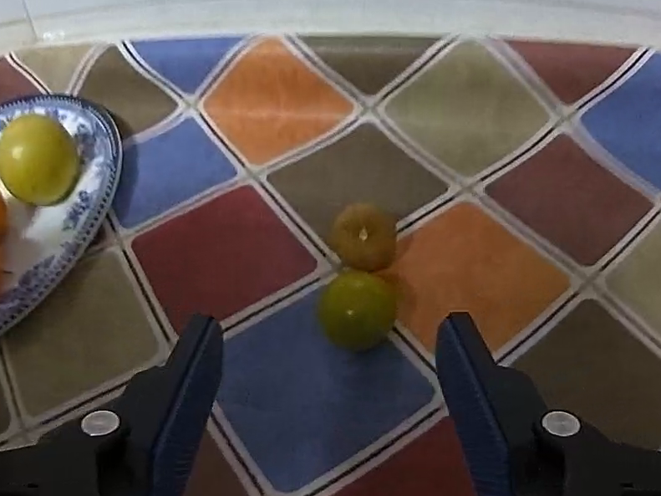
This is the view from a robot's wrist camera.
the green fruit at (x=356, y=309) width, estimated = 2.8 centimetres
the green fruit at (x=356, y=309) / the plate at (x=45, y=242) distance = 16.5 centimetres
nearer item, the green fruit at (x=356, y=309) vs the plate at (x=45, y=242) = the green fruit
